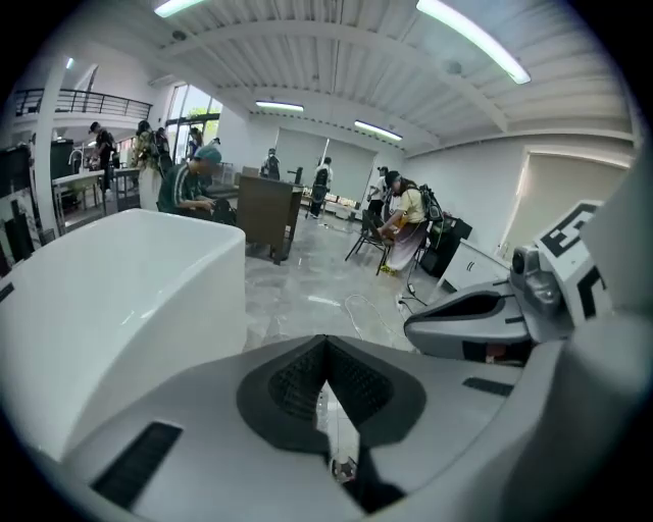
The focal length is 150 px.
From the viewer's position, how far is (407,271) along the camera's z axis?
2.177 meters

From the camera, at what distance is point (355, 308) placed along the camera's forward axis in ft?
3.888

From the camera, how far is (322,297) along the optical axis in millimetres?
1210

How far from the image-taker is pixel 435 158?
286.2 cm

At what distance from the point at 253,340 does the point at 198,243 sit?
55.7 centimetres

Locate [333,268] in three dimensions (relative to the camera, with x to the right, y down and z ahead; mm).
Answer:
(97, 70, 1687)

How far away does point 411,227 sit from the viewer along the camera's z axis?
1.659 metres

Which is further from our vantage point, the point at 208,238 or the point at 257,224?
the point at 257,224

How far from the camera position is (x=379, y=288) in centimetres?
155.3

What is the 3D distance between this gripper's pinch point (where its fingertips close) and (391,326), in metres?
1.176

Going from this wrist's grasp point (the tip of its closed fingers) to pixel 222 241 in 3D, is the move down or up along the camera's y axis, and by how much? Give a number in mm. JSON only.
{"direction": "up", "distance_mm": 131}

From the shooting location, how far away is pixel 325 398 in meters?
0.563

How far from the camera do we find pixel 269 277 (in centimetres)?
125.8

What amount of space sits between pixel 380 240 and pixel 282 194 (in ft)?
3.677

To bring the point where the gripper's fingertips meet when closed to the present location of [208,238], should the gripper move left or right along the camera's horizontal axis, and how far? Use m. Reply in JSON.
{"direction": "left", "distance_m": 0.444}

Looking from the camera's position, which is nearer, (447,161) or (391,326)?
(391,326)

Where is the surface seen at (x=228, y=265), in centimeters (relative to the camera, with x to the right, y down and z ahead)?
(-28.6, 1.0, 41.7)

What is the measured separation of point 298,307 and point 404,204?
1.467 m

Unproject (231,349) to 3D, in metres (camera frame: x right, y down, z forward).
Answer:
(-0.378, 0.354, 0.524)

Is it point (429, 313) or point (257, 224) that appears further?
point (257, 224)

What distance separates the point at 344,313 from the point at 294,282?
0.483 meters

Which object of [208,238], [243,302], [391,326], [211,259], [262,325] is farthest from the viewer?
[391,326]

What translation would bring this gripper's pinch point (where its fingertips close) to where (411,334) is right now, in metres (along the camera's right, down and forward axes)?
(0.070, 0.012, 0.010)

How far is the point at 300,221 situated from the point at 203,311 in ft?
9.991

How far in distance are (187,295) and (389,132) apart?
4.340m

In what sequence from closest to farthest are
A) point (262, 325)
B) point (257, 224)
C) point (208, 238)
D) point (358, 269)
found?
point (208, 238) → point (262, 325) → point (257, 224) → point (358, 269)

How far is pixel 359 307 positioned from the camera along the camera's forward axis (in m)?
1.203
